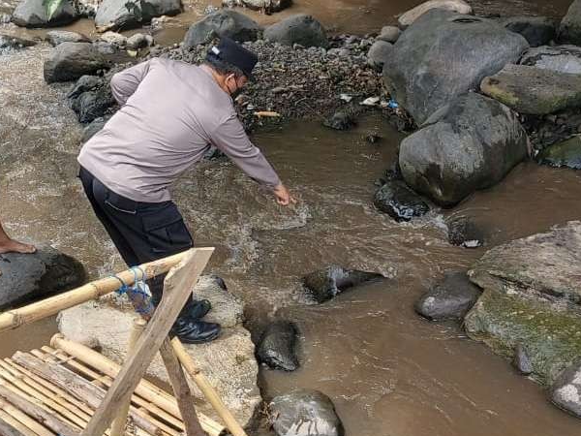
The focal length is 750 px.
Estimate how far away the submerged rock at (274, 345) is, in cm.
465.6
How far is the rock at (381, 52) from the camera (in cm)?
828.1
